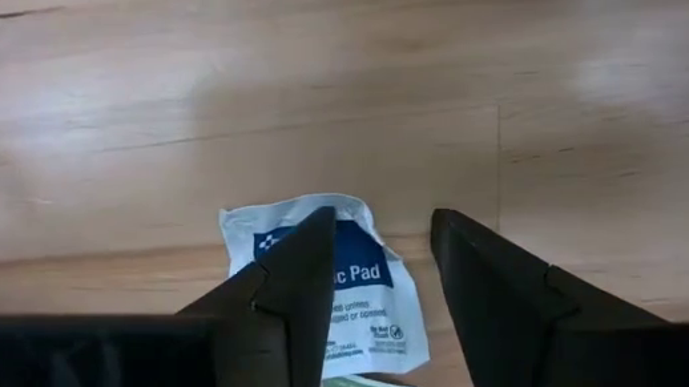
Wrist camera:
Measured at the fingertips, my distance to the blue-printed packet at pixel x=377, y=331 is 2.5 centimeters.
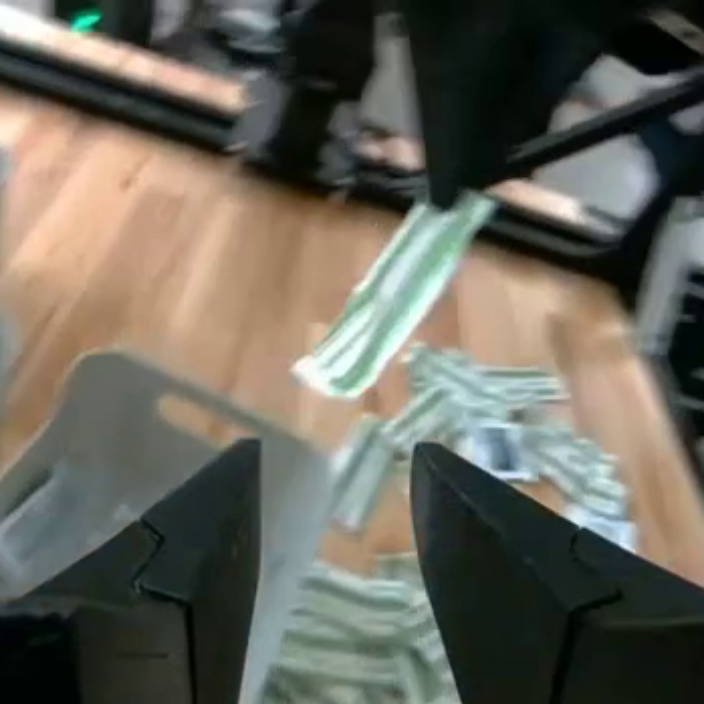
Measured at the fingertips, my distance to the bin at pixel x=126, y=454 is 27.4 centimeters.
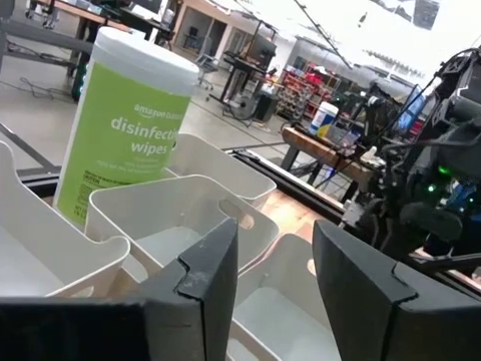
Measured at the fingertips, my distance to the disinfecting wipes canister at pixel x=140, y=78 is 24.4 centimeters.
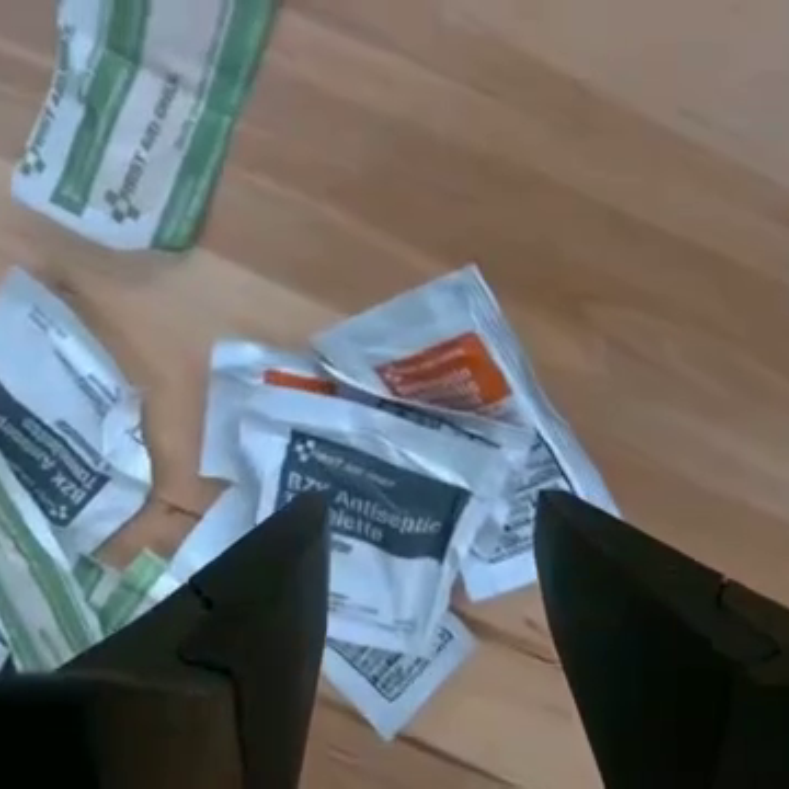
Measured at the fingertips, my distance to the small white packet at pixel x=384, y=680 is 6.9 centimeters.
